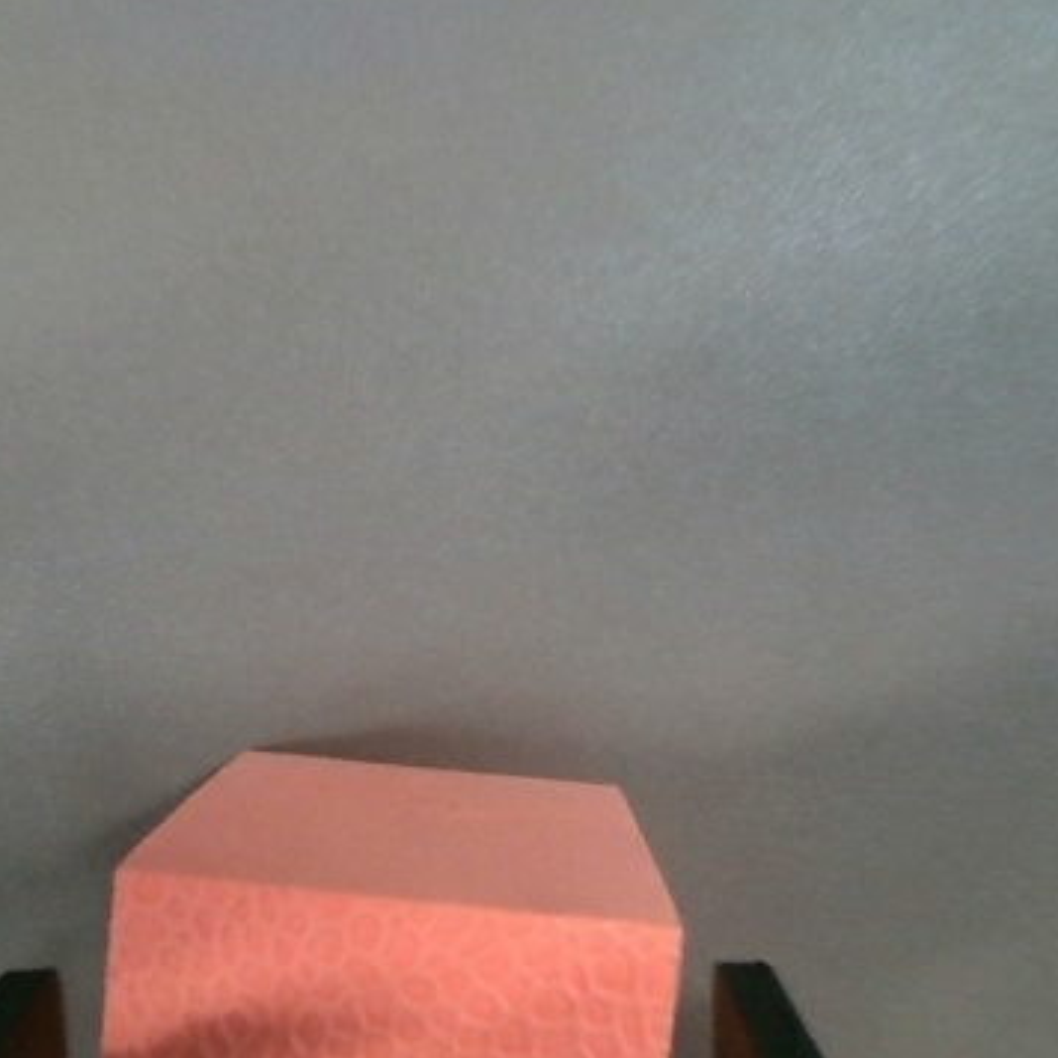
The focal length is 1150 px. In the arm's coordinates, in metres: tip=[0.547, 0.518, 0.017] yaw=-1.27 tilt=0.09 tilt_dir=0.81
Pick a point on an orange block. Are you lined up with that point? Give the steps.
Orange block: at (390, 1000)
Where the gripper would land: (392, 984)
Gap right in the picture ≈ 0.005 m
Gap up in the picture ≈ 0.016 m
Picture right, in the arm's axes = (cos(yaw), sin(yaw)) = (cos(-1.27), sin(-1.27)) = (0.296, -0.955)
Picture up, in the arm's axes = (-sin(yaw), cos(yaw)) = (0.955, 0.296)
Move = gap right × picture right + gap up × picture up = 0.005 × (0.296, -0.955) + 0.016 × (0.955, 0.296) = (0.017, 0.000) m
New position = tip + move = (0.547, 0.518) + (0.017, 0.000) = (0.564, 0.518) m
Length of the move = √(0.017² + 0.000²) = 0.017 m
Lined up (within 0.02 m)? 0.017 < 0.02, so yes
